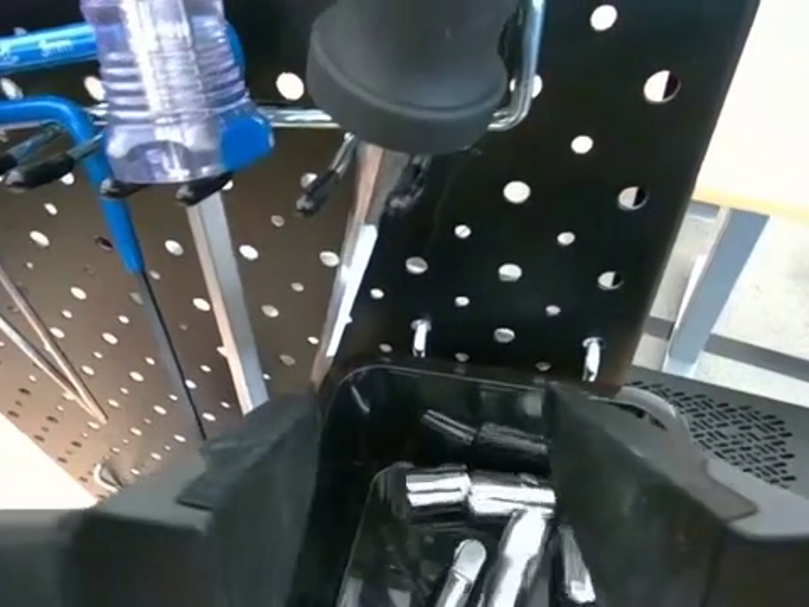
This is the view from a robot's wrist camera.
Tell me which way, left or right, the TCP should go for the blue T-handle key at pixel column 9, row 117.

left

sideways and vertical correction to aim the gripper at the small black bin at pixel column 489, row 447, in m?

0.024 right; 0.049 down

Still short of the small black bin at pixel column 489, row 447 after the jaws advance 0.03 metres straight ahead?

Yes

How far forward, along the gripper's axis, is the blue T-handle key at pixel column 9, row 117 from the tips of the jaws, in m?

0.032

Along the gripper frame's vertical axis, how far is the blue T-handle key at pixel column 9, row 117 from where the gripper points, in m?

0.053 up

